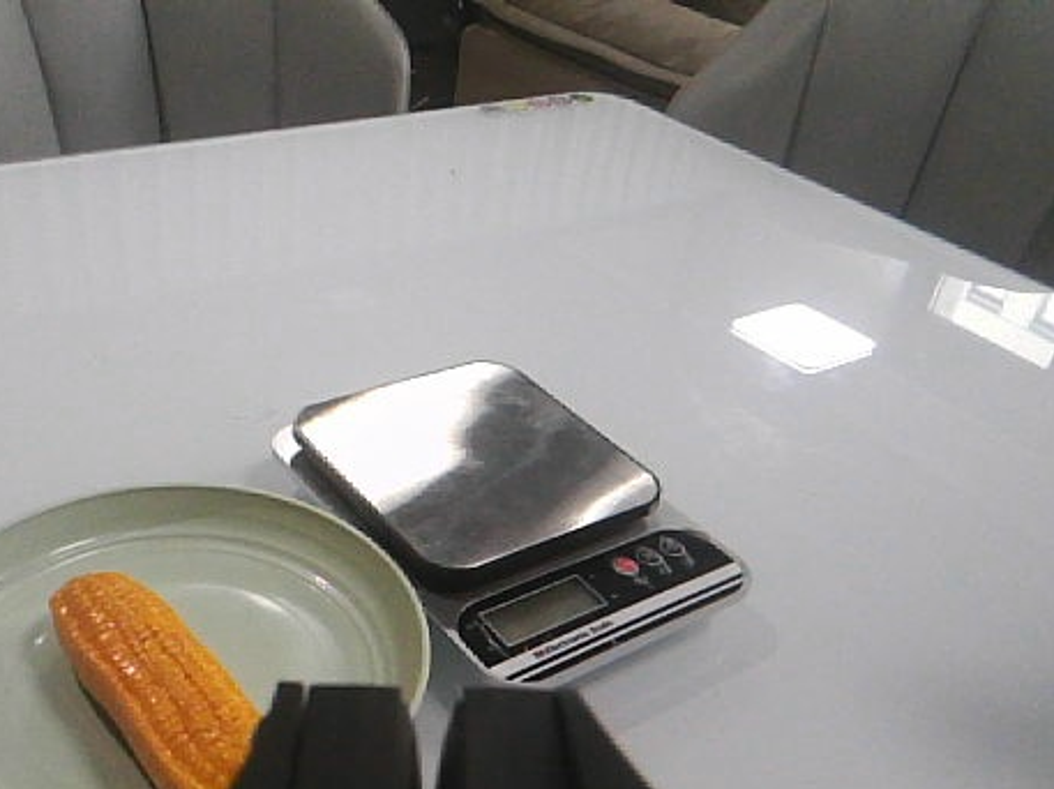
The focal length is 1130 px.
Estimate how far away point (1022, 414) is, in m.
0.695
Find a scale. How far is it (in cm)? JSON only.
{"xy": [538, 543], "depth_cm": 48.6}
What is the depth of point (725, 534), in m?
0.568
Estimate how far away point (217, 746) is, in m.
0.369
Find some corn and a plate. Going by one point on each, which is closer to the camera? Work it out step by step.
Corn: pixel (185, 720), depth ~ 37.7 cm
Plate: pixel (294, 598), depth ~ 48.7 cm
Compare the depths: 37.7 < 48.7
Closer: corn
